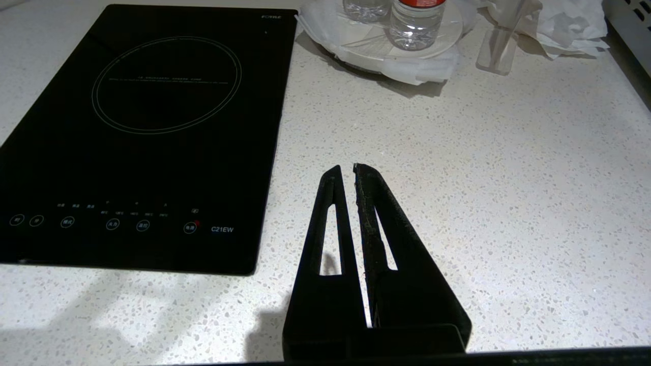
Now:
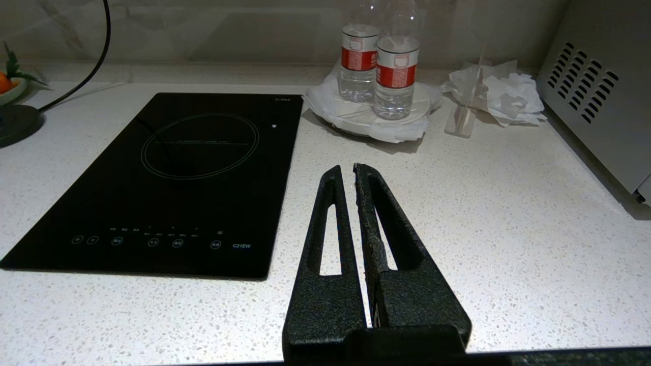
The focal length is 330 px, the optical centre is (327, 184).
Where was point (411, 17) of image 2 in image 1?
out of view
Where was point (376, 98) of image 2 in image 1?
[392, 19]
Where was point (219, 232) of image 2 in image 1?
[194, 209]
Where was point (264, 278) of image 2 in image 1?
[251, 273]
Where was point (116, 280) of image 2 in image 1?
[70, 275]
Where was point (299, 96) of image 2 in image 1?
[292, 14]
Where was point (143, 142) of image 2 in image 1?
[94, 79]
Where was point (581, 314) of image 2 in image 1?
[632, 322]
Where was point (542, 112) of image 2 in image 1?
[604, 37]
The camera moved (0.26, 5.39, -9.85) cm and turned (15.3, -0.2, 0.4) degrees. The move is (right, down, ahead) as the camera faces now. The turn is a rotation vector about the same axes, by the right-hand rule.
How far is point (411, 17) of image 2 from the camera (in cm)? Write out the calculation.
Same point in image 1: out of view, so can't triangulate
Depth ~ 45.9 cm
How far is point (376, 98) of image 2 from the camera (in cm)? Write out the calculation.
Same point in image 1: (392, 19)
Lens distortion: small
Without the rotation = (392, 19) rotated by (-15.3, 0.2, -0.4) degrees = (387, 118)
Shift in y = 118 - 98 = 20 px
Pixels from centre = 118 - 184 = -66 px
Depth = (focal length * move down - pixels from centre * move ahead) / shift = (330 * 5.39 - (-66) * (-9.85)) / 20 = (1778.7 - 650.1) / 20 = 1128.6 / 20 = 56.4 cm
